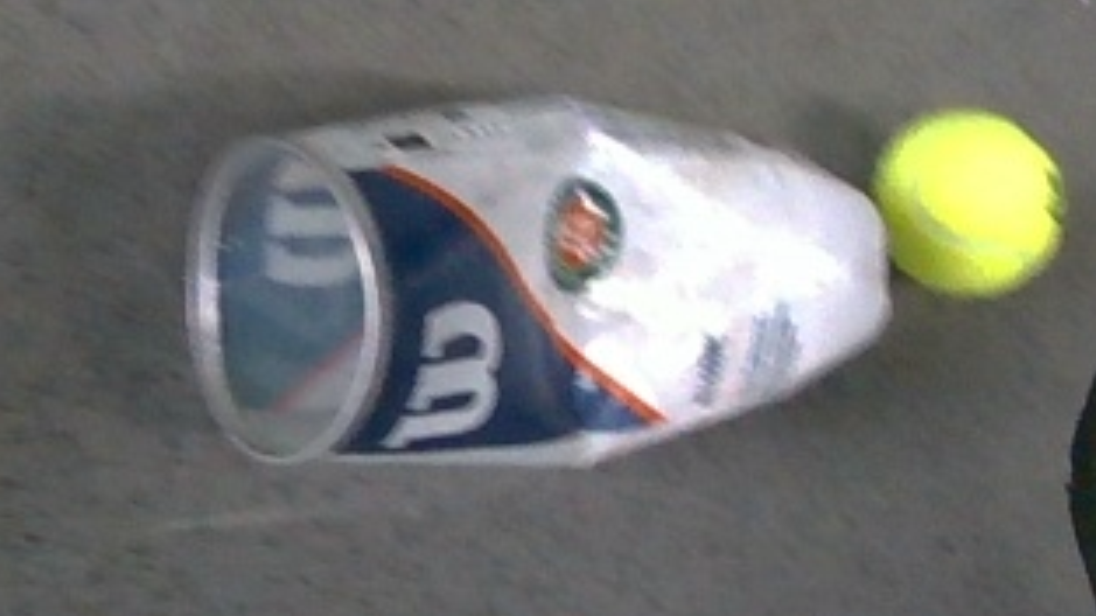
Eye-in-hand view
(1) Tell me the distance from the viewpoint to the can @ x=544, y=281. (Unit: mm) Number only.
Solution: 345
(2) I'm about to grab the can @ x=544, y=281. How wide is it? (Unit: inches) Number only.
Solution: 3.7
